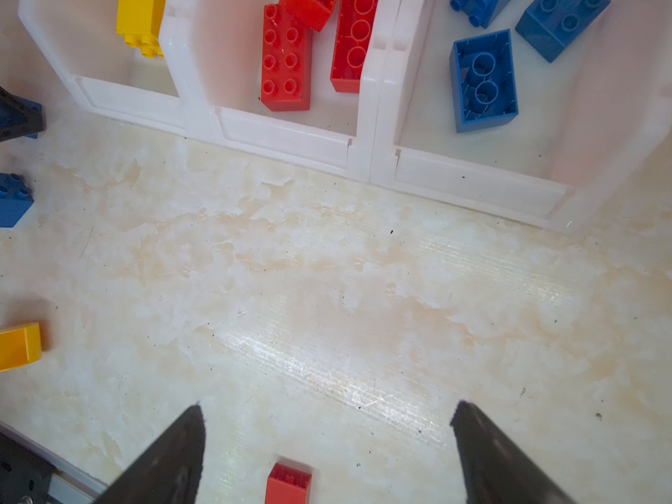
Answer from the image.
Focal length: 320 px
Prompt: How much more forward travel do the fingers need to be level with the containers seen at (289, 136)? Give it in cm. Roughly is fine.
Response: In the pointing direction, the distance still to close between the jaws and the containers seen at (289, 136) is 15cm.

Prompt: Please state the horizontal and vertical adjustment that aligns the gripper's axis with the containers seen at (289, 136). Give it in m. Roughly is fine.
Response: The alignment correction needed for the containers seen at (289, 136) in the gripper's frame is 0.02m to the left and 0.05m up.

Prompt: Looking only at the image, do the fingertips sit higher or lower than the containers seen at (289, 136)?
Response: The fingertips are lower in the image.

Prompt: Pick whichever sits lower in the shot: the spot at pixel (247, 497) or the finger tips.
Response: In the shot, the spot at pixel (247, 497) appears lower than the finger tips.

